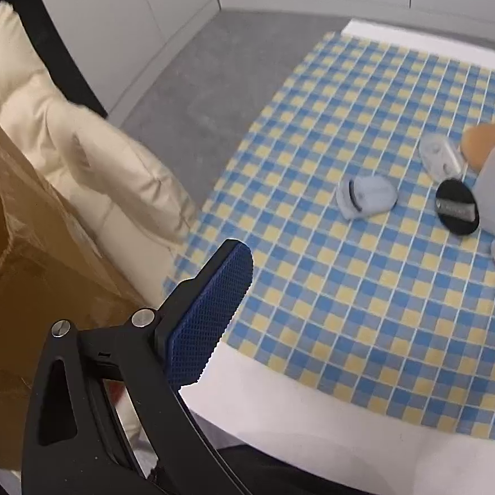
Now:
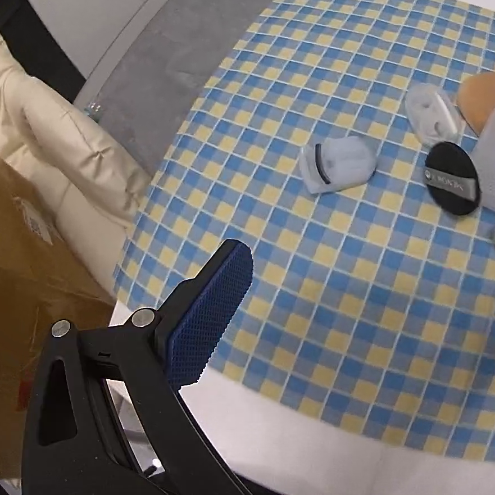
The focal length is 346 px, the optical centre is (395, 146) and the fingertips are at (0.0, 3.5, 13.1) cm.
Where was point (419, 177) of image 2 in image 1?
[431, 207]
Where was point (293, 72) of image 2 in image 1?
[325, 122]
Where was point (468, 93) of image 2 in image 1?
[469, 141]
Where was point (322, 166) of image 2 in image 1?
[355, 197]
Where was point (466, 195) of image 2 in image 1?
[468, 218]
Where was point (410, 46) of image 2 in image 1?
[422, 102]
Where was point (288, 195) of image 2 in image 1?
[326, 221]
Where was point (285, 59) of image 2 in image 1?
[318, 111]
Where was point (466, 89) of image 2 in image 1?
[467, 138]
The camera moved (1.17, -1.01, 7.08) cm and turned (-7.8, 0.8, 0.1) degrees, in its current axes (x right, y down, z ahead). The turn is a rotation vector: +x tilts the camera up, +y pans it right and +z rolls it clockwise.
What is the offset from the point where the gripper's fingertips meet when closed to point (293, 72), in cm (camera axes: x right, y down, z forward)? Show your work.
Match in image 1: (325, 122)
Lens distortion: too large to triangulate
Depth by eye ≈ 31.1 cm
Right of the camera ≈ -9.6 cm
Down from the camera ≈ -7.0 cm
From the fingertips = (right, down, depth) − fingertips = (-9.6, -7.0, 31.1) − (0.0, 3.5, 13.1) = (-9.6, -10.5, 18.0) cm
Would closing now pinch that exact spot? no
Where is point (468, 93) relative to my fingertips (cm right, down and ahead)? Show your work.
Match in image 1: (469, 141)
Lens distortion: small
Without the rotation = (469, 141) rotated by (7.8, -0.8, -0.1) degrees = (465, 93)
Shift in x = 465 − 468 = -3 px, too small to triangulate
Depth by eye ≈ 28.9 cm
Right of the camera ≈ 6.3 cm
Down from the camera ≈ -4.5 cm
From the fingertips = (right, down, depth) − fingertips = (6.3, -4.5, 28.9) − (0.0, 3.5, 13.1) = (6.3, -8.0, 15.8) cm
Would closing now pinch that exact spot? no
